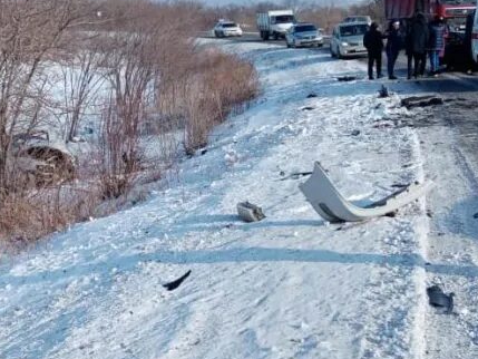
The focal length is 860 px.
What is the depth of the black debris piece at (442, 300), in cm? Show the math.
Edges: (426, 291), (454, 305)
Actual size ≈ 23.0 cm
Apparent size = √((454 − 426)² + (305 − 291)²) = 31 px
Depth = focal length × actual size ÷ apparent size = 860 × 23.0 ÷ 31 = 638.1 cm
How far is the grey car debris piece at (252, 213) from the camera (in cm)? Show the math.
Edges: (237, 214), (265, 214)
Actual size ≈ 29.5 cm
Apparent size = 265 − 237 = 28 px
Depth = focal length × actual size ÷ apparent size = 860 × 29.5 ÷ 28 = 906.1 cm
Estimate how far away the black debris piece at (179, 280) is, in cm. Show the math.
Edges: (162, 286), (192, 270)
Actual size ≈ 28.5 cm
Apparent size = √((192 − 162)² + (286 − 270)²) = 34 px
Depth = focal length × actual size ÷ apparent size = 860 × 28.5 ÷ 34 = 720.9 cm
